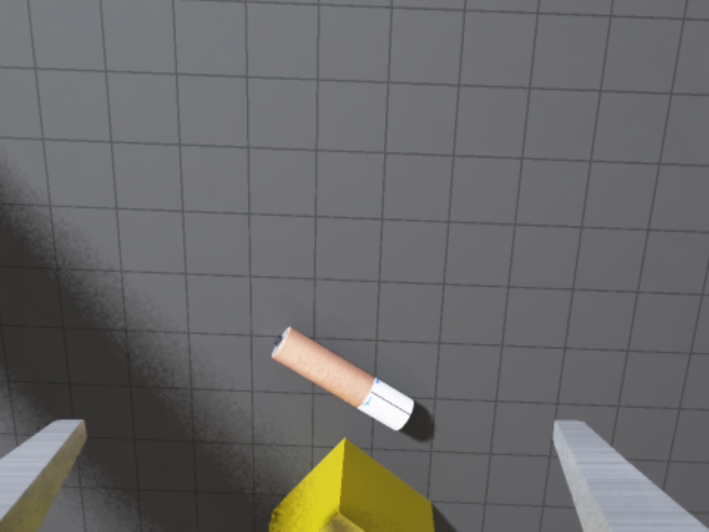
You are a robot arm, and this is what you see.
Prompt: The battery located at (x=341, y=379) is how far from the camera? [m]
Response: approx. 0.211 metres

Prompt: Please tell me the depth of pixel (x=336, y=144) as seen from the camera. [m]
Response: approx. 0.199 metres

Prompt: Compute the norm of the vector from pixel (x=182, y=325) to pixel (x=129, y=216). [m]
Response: approx. 0.036 metres

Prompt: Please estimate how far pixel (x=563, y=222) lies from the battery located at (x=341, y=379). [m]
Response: approx. 0.078 metres

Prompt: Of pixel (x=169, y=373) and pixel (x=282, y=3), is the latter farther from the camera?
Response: nope

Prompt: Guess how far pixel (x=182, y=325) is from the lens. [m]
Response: approx. 0.218 metres

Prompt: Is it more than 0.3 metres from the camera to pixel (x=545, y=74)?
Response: nope

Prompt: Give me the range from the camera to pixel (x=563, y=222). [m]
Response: approx. 0.204 metres

